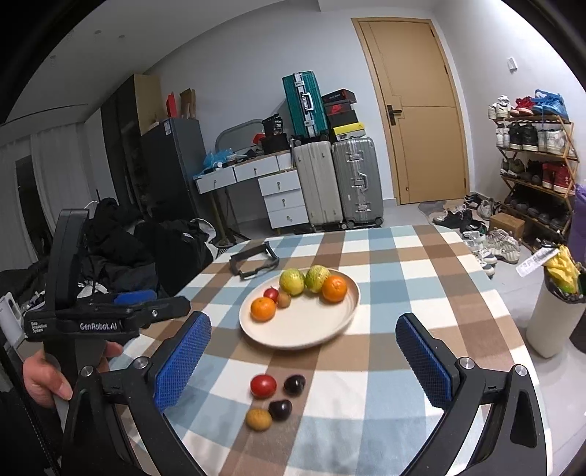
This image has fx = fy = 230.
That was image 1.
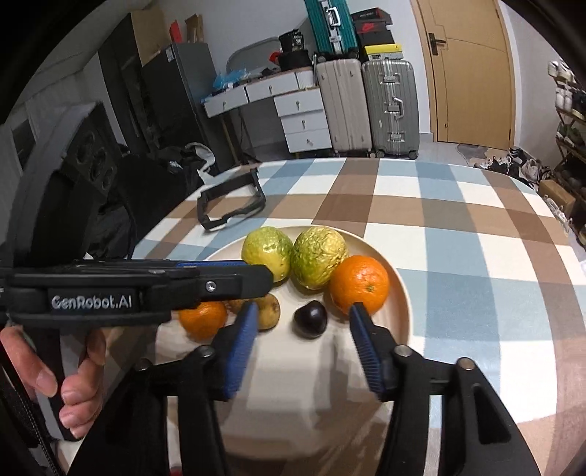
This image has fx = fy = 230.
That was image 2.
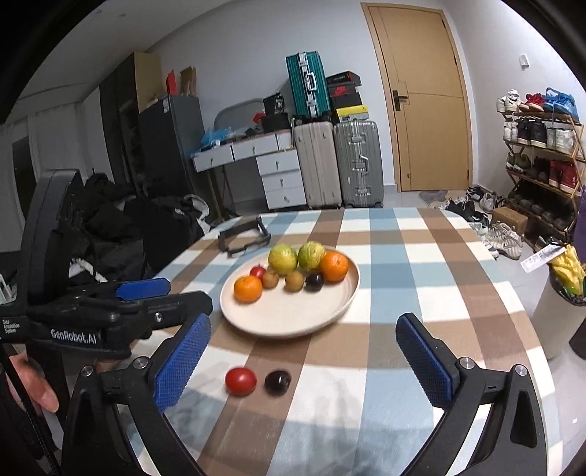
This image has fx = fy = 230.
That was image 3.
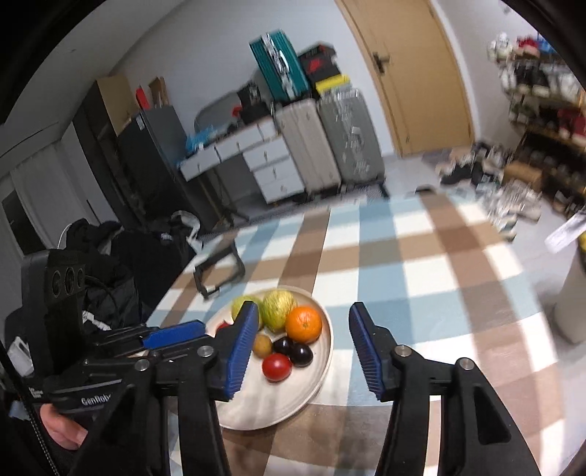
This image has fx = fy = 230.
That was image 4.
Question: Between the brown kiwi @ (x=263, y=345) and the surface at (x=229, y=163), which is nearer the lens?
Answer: Closer: the brown kiwi @ (x=263, y=345)

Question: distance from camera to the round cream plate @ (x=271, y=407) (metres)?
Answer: 0.193 m, roughly.

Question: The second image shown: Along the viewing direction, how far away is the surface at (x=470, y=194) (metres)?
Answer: It's roughly 0.245 m from the lens.

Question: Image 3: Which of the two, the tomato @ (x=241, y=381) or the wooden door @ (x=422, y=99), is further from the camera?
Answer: Probably the wooden door.

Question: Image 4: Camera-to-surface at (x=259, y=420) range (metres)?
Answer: I'd estimate 0.178 m.

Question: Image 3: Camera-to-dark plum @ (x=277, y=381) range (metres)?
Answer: The camera is 0.181 m from the dark plum @ (x=277, y=381).

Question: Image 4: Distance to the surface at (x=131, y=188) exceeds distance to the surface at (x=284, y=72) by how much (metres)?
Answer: Something like 0.793 m.

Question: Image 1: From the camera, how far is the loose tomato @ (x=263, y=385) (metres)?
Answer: Roughly 0.219 m from the viewpoint.

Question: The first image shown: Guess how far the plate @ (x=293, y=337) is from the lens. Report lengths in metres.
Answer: 0.314 m, roughly.

